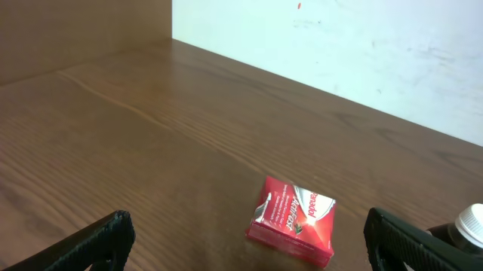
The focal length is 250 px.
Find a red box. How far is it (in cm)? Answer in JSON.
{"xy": [292, 221], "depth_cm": 24.8}
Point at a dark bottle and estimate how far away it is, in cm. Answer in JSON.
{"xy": [460, 233], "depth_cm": 19.4}
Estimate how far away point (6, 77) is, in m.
0.42
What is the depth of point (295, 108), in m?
0.51
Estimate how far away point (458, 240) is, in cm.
19.7
